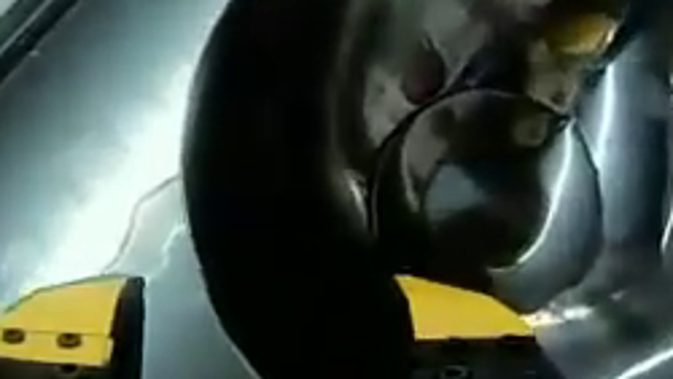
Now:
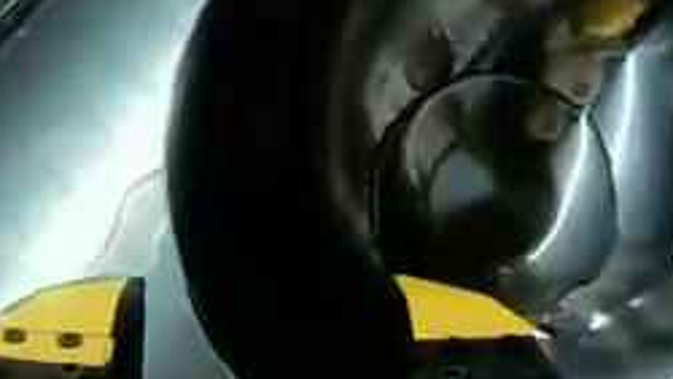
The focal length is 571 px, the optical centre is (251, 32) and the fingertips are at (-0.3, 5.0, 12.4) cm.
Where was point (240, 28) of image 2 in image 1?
[247, 46]
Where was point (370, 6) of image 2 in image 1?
[365, 24]
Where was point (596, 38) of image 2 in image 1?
[574, 55]
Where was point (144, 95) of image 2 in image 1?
[158, 111]
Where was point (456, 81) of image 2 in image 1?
[447, 96]
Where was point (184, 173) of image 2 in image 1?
[198, 182]
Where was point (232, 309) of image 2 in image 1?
[244, 310]
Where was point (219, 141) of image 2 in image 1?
[228, 151]
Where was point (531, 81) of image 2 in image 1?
[517, 94]
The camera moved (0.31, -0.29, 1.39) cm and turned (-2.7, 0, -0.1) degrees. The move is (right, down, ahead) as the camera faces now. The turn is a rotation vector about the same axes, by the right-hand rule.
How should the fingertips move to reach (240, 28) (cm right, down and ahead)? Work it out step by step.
Match in image 1: (247, 46)
Lens distortion: small
With the camera's turn undone = (247, 46) rotated by (2.7, 0, 0.1) degrees = (247, 19)
Shift in y = 19 - 28 = -9 px, too small to triangulate
Depth by eye ≈ 15.2 cm
Right of the camera = (x - centre x) * depth / focal length = (240 - 251) * 15.2 / 571 = -0.3 cm
Down from the camera = (y - centre y) * depth / focal length = (28 - 32) * 15.2 / 571 = -0.1 cm
From the fingertips = (right, down, depth) - fingertips = (-0.3, -0.1, 15.2) - (-0.3, 5.0, 12.4) = (0.0, -5.1, 2.8) cm
Would the fingertips close on that exact spot? no
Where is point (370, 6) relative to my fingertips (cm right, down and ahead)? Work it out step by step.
Match in image 1: (365, 24)
Lens distortion: small
With the camera's turn undone = (365, 24) rotated by (2.7, 0, 0.1) degrees = (365, -3)
Shift in y = -3 - 6 = -9 px, too small to triangulate
Depth by eye ≈ 16.8 cm
Right of the camera = (x - centre x) * depth / focal length = (370 - 251) * 16.8 / 571 = 3.5 cm
Down from the camera = (y - centre y) * depth / focal length = (6 - 32) * 16.8 / 571 = -0.8 cm
From the fingertips = (right, down, depth) - fingertips = (3.5, -0.8, 16.8) - (-0.3, 5.0, 12.4) = (3.8, -5.8, 4.4) cm
Would the fingertips close on that exact spot? no
